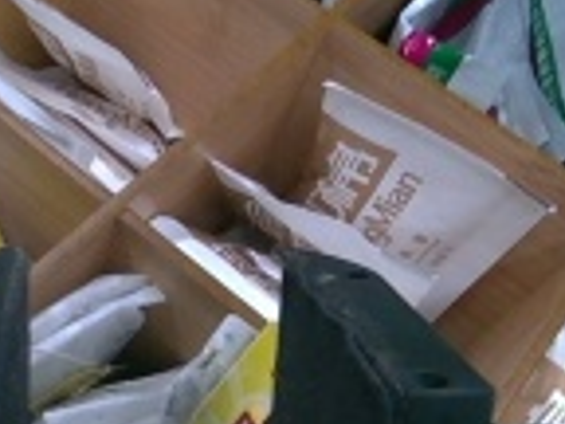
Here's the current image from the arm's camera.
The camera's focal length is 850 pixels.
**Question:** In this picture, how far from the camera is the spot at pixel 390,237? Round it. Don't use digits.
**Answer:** Twenty centimetres.

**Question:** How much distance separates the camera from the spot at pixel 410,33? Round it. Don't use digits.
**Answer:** Twenty centimetres.

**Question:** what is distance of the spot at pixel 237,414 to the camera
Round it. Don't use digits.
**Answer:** Twelve centimetres.

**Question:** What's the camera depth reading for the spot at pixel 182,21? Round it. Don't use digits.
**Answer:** Twenty-one centimetres.

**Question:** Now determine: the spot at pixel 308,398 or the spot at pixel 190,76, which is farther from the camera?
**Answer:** The spot at pixel 190,76.

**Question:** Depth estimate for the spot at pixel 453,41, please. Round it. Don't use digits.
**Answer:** Twenty centimetres.

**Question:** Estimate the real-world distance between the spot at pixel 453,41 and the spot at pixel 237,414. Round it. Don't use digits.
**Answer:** Eleven centimetres.

